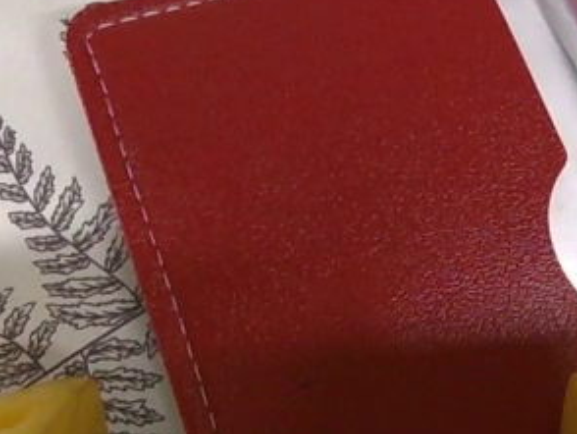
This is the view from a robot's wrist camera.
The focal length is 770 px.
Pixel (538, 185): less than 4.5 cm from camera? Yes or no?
No

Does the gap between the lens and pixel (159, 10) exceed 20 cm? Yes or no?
No

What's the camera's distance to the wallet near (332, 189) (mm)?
102 mm

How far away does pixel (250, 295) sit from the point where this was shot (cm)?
9.9 cm

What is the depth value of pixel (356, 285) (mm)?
100 mm

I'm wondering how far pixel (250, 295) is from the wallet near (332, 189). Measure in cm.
1.7 cm

